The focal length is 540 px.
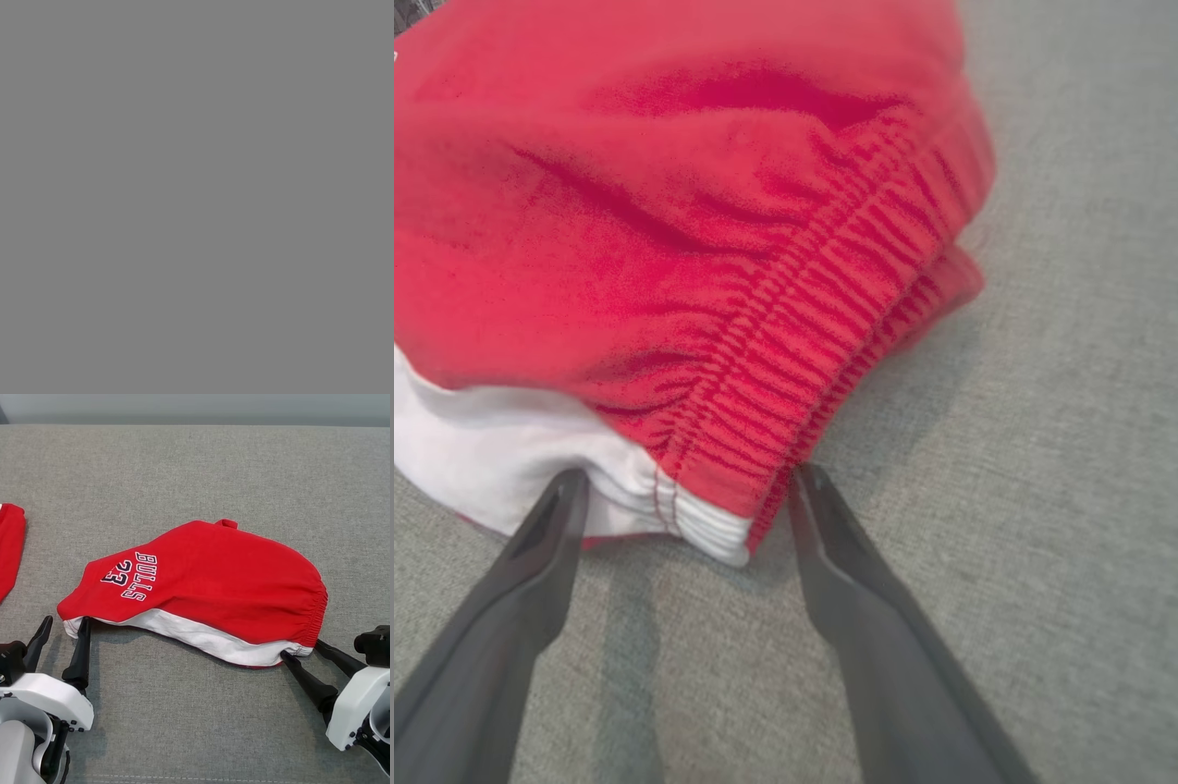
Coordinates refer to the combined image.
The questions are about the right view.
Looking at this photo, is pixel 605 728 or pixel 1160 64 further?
pixel 1160 64

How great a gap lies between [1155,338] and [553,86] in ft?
0.457

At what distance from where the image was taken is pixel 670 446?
0.086m

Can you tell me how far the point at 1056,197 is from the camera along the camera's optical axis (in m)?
0.149

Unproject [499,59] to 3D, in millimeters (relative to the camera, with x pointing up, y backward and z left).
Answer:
(87, -126, 73)

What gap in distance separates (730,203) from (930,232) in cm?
3.1

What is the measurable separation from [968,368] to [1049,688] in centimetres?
6.1

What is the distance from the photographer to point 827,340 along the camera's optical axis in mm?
84

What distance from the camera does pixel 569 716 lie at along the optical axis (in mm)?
92

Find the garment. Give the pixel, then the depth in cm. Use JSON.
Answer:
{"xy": [639, 185], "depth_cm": 8.4}

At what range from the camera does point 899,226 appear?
8.4cm

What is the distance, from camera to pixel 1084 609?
9.7 centimetres

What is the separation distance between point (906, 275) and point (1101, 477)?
5.6 centimetres

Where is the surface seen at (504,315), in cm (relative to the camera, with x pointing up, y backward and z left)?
(1.4, -9.1, 5.2)

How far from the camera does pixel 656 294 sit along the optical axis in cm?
8.6

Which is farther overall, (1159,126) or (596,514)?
(1159,126)

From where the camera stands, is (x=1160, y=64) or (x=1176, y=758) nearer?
(x=1176, y=758)

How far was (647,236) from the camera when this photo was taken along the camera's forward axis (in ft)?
0.289
